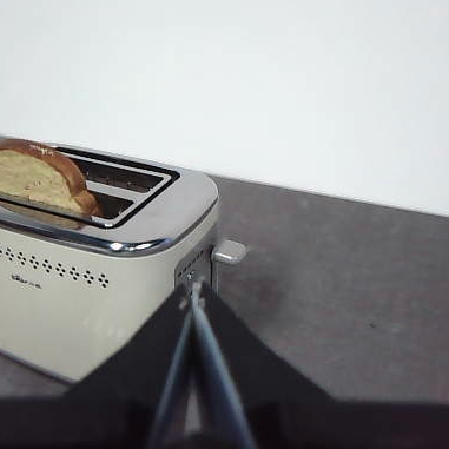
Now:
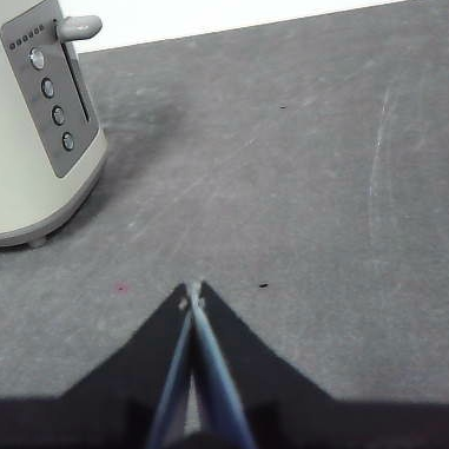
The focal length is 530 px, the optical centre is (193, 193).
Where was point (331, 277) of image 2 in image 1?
out of view
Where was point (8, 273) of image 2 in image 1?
hidden
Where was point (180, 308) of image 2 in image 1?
on the gripper
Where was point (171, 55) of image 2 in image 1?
[284, 211]
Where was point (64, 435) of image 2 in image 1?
on the gripper
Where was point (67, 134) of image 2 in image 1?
hidden
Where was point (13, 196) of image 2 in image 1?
hidden
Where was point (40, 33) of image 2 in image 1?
[200, 257]
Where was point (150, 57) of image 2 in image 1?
[265, 205]
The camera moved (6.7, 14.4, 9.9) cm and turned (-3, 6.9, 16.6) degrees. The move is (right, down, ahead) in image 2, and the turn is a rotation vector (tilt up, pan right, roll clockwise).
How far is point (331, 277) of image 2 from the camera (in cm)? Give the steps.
Same point in image 1: out of view, so can't triangulate
Depth by eye ≈ 30.4 cm
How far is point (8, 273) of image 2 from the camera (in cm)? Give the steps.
Same point in image 1: hidden, so can't triangulate
Depth by eye ≈ 37.3 cm
